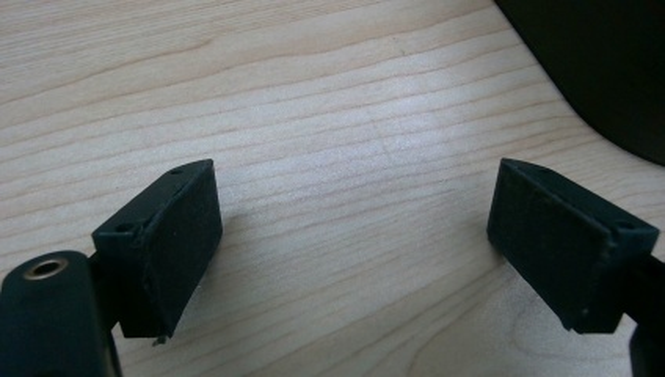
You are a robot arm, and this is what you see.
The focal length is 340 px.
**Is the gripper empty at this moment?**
Yes, it is empty.

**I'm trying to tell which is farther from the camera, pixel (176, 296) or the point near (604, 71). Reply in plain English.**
Of pixel (176, 296) and the point near (604, 71), the one sitting further away is the point near (604, 71).

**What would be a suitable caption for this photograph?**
Open gripper above a wood-grain surface

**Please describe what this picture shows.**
The picture shows two dark gripper fingers held apart above a pale wood-grain surface, with part of a black object with a curved edge in the upper right corner.

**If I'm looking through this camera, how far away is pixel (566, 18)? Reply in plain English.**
Looking through the camera, pixel (566, 18) is about 11.1 cm away.

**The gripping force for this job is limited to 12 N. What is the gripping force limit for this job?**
The gripping force limit is 12 N.

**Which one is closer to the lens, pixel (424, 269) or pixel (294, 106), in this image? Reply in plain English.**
Weighing pixel (424, 269) against pixel (294, 106) for camera distance, the nearer is pixel (424, 269).

